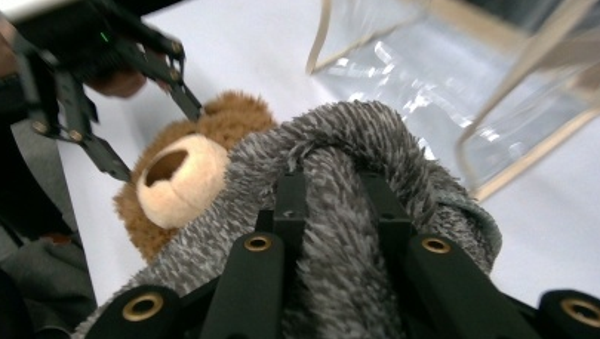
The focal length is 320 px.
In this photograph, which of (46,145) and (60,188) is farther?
(46,145)

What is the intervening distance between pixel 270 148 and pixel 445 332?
2.75 inches

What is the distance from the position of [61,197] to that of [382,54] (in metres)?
1.257

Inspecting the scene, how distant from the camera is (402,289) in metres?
0.071

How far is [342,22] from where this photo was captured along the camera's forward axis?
0.463 meters

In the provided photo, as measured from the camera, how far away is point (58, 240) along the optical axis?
1.329 feet

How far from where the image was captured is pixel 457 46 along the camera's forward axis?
1.357 feet

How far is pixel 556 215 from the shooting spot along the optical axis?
27.4 centimetres

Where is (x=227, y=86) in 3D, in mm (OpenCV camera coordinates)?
(-92, -105, 405)

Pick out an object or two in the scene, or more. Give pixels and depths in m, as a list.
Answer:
- grey knitted garment (338, 185): 0.085 m

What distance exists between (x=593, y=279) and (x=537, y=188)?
0.079 meters

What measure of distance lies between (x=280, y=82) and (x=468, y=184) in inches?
9.52

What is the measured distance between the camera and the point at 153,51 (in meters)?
0.241

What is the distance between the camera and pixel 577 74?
1.104 ft

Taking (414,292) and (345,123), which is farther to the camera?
(345,123)

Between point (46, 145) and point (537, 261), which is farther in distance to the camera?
point (46, 145)

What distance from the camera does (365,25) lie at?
45.5cm

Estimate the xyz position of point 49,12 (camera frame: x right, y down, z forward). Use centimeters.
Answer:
(-15.6, -9.8, 19.7)
